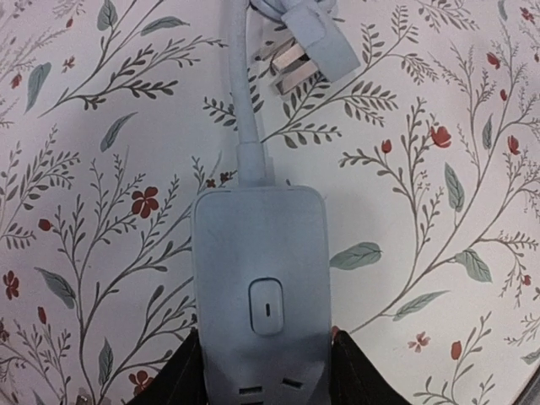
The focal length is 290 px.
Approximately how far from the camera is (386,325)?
11.2 centimetres

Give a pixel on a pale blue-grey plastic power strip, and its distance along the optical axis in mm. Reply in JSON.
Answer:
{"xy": [260, 254], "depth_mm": 86}

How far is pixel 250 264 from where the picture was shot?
85mm

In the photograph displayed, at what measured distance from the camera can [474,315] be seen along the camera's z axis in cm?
11.2

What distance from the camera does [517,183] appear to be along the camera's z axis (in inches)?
4.71

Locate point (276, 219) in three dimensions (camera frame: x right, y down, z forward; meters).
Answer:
(0.003, 0.007, 0.089)

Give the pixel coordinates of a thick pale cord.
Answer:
(240, 84)

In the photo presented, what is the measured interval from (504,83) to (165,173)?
20.2 centimetres

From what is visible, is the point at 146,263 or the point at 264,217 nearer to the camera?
the point at 264,217

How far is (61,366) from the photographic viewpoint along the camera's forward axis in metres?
0.109

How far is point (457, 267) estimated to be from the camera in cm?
11.5

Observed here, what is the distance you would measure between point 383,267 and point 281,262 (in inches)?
2.19

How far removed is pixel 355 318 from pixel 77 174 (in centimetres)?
14.7

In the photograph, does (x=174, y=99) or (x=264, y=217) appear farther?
(x=174, y=99)

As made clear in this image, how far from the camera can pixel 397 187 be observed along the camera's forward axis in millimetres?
119

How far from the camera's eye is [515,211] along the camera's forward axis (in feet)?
0.387

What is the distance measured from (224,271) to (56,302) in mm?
104

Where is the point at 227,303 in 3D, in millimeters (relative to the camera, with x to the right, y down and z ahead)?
(-12, 32, 82)
